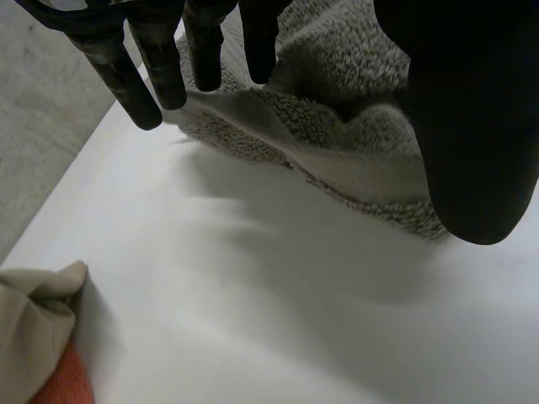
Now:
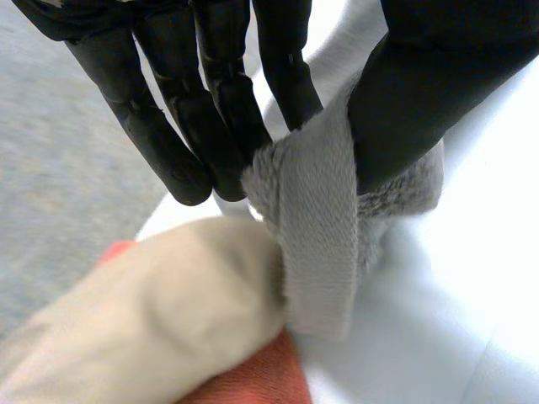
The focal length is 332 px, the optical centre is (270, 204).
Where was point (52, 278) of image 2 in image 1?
out of view
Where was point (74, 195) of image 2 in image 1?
out of view
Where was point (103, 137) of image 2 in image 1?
out of view
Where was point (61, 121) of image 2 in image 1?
out of view
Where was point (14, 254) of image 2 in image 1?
out of view
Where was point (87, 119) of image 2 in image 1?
out of view
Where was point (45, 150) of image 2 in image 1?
out of view
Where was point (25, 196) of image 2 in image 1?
out of view
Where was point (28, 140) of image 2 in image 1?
out of view
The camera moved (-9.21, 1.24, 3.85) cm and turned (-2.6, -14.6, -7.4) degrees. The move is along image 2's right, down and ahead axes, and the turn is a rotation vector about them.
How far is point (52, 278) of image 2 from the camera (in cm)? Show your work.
Match in image 1: out of view, so can't triangulate
Estimated depth ≈ 52.3 cm
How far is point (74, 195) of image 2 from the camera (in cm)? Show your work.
Match in image 1: out of view, so can't triangulate
Estimated depth ≈ 51.7 cm
